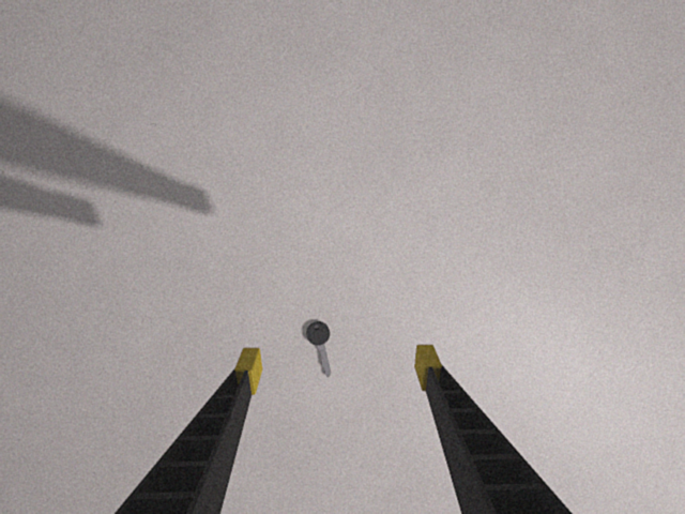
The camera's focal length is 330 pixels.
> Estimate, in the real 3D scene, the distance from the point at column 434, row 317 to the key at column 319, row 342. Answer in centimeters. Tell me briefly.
Roughly 9.8 cm.
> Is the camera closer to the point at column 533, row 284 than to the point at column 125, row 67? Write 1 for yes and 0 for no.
0
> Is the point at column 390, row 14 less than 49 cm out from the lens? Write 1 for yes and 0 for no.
1
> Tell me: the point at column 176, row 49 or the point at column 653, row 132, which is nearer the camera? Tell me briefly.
The point at column 176, row 49.
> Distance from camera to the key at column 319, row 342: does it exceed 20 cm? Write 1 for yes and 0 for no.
1
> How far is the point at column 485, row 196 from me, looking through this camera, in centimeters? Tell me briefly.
The depth is 26.9 cm.
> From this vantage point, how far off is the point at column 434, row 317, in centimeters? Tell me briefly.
That's 27.8 cm.
